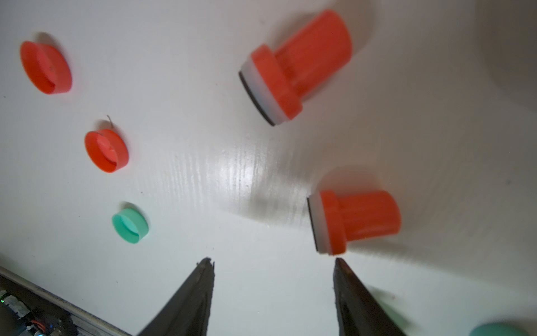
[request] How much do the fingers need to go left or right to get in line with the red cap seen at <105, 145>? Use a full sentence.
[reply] The side-to-side move that centers the gripper on the red cap seen at <105, 145> is 10.9 centimeters to the left.
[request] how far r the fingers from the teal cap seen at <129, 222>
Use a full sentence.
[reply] The teal cap seen at <129, 222> is located 12.4 centimeters from the end effector's fingertips.
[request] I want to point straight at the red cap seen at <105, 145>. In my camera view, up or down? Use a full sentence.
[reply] From the wrist cam's viewpoint, getting the tool on the red cap seen at <105, 145> means going up.
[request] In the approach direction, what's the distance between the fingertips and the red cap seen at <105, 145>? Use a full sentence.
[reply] In the pointing direction, the distance still to close between the jaws and the red cap seen at <105, 145> is 4.9 centimeters.
